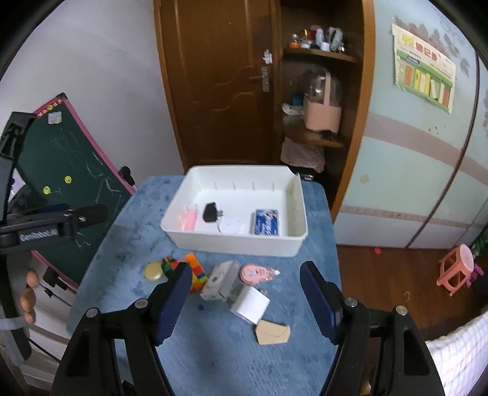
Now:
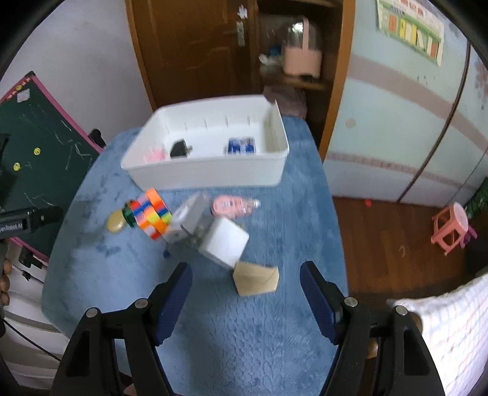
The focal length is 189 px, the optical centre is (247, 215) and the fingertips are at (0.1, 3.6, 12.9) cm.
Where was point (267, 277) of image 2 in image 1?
[281, 332]
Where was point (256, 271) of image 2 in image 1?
[273, 328]
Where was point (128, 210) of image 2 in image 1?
[168, 266]
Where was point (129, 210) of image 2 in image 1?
[168, 267]
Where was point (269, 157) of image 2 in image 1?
[290, 239]
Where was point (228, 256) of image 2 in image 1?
[253, 315]
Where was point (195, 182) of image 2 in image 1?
[226, 249]
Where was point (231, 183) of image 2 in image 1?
[257, 253]
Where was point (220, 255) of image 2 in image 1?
[246, 314]
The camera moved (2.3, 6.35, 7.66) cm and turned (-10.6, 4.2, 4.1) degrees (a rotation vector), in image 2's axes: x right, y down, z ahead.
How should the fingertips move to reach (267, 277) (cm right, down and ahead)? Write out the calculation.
Same point in image 1: (281, 332)
Lens distortion: too large to triangulate
Depth by eye ≈ 23.5 cm
Right of the camera ≈ 2.7 cm
Down from the camera ≈ 8.1 cm
From the fingertips = (right, down, depth) - fingertips = (2.7, 8.1, 23.5) - (0.1, 3.6, 12.9) = (2.6, 4.5, 10.6) cm
Between the fingers? no
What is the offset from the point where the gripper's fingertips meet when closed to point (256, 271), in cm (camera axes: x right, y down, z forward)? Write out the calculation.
Same point in image 1: (273, 328)
Lens distortion: too large to triangulate
Depth by eye ≈ 24.0 cm
Right of the camera ≈ 1.3 cm
Down from the camera ≈ 7.4 cm
From the fingertips = (right, down, depth) - fingertips = (1.3, 7.4, 24.0) - (0.1, 3.6, 12.9) = (1.2, 3.8, 11.1) cm
Between the fingers? no
